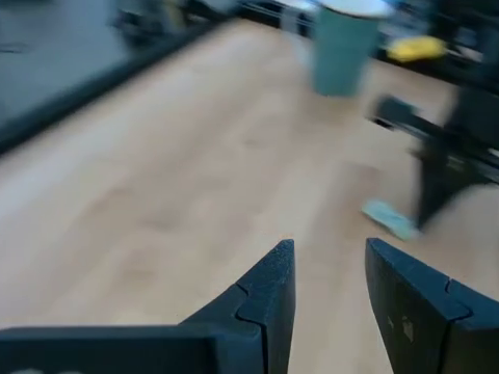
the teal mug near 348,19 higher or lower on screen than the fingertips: Higher.
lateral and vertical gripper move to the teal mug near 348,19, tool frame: 51 millimeters right; 112 millimeters up.
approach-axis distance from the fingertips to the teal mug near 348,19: 357 millimeters.
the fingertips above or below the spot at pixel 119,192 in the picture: Below.
